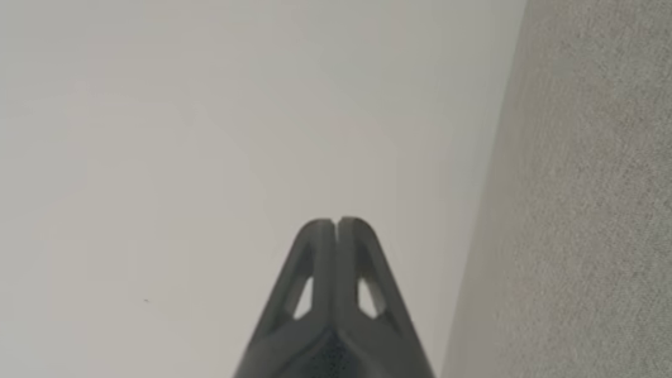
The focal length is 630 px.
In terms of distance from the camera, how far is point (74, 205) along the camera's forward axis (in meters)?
0.65

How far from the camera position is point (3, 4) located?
20.74 inches

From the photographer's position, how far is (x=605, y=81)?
0.26 metres

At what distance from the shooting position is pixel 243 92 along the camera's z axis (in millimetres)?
598

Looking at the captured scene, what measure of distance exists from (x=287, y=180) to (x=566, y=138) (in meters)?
0.39

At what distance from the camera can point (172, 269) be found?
27.67 inches

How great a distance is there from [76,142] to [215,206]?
15.4 centimetres

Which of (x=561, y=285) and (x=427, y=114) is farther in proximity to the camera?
(x=427, y=114)

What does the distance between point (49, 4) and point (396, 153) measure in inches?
13.88

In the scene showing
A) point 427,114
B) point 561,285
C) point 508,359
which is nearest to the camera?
point 561,285

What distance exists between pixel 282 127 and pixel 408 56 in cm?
14.2

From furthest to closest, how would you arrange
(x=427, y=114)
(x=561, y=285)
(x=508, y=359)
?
(x=427, y=114) → (x=508, y=359) → (x=561, y=285)

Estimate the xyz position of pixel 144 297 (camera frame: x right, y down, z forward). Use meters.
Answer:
(-0.217, 0.123, 0.720)

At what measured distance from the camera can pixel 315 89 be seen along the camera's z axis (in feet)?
1.97

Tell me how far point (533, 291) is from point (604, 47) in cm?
14.3

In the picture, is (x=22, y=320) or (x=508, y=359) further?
(x=22, y=320)

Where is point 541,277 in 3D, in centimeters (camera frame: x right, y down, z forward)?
(10.6, 4.5, 33.1)

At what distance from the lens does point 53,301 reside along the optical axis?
27.91 inches

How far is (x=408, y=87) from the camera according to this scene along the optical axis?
598 mm

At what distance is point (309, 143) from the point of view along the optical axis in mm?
631

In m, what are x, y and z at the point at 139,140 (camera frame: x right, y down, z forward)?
(-0.195, -0.048, 0.615)

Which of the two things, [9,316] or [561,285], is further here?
[9,316]

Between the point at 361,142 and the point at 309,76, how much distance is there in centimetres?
8.5
